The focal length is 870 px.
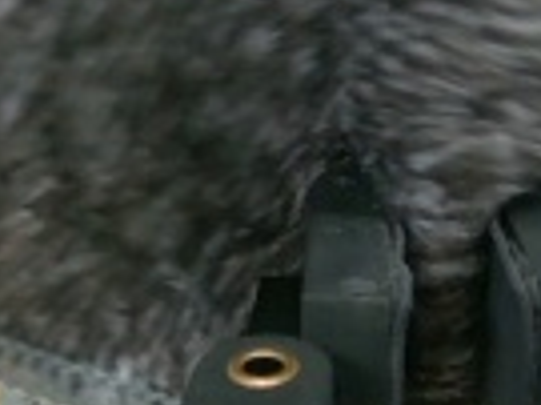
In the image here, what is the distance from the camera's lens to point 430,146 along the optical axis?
0.295 feet

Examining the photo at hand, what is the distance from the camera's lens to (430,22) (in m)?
0.086

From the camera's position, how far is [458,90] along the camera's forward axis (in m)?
0.088

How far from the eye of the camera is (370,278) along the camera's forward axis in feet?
0.263

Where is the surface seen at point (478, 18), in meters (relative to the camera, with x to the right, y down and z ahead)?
(0.021, -0.018, 0.085)

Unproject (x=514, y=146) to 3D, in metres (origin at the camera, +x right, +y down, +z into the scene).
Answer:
(0.026, -0.006, 0.089)

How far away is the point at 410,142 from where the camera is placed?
0.298 feet

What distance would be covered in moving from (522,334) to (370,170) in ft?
0.086

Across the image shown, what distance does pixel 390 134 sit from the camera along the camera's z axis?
0.301ft

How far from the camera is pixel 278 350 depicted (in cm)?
7.4

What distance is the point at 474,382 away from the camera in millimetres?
94
